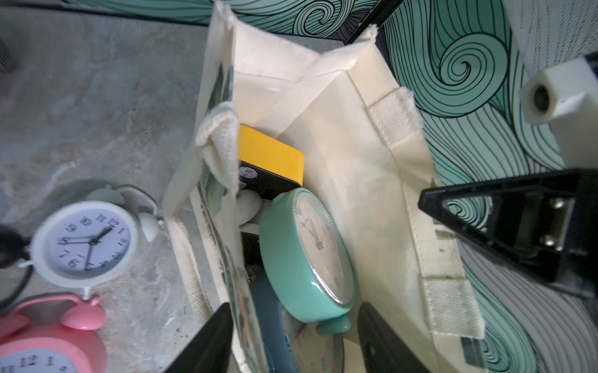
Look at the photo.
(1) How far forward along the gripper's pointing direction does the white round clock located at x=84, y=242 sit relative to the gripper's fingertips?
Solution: 12.0 cm
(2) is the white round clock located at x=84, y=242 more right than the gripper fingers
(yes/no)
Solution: No
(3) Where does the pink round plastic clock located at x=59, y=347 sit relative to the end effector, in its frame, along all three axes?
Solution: Left: 23.1 cm, down: 13.2 cm, forward: 5.5 cm
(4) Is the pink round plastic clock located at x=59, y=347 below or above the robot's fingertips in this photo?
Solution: Below
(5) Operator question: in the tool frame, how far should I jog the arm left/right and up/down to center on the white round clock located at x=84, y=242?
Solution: Left: 23.4 cm, down: 6.5 cm
